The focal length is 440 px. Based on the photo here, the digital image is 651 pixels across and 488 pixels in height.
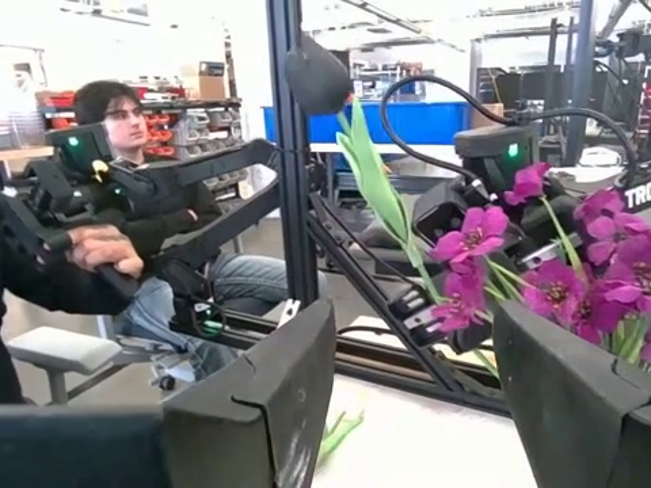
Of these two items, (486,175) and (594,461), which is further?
(486,175)

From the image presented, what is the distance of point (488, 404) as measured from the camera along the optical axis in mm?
516

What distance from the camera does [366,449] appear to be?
485 mm

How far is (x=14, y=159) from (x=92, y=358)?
1.85 meters

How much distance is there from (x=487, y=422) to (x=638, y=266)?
368 mm

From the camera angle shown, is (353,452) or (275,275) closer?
(353,452)

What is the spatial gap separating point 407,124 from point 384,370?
5.763ft

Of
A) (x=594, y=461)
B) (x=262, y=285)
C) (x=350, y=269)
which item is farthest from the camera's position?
(x=262, y=285)

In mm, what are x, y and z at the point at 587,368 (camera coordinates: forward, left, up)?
(66, -42, -20)

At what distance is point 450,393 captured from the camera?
21.25 inches

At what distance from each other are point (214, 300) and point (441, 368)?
42.5 centimetres

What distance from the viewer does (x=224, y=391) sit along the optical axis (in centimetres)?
6.3

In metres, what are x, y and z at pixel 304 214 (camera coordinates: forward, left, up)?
(0.566, 0.025, 0.037)

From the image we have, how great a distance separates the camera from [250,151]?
1.966 feet

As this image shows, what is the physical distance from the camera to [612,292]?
0.590 feet

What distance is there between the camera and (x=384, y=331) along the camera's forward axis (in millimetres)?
710

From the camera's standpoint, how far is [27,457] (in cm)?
3.7
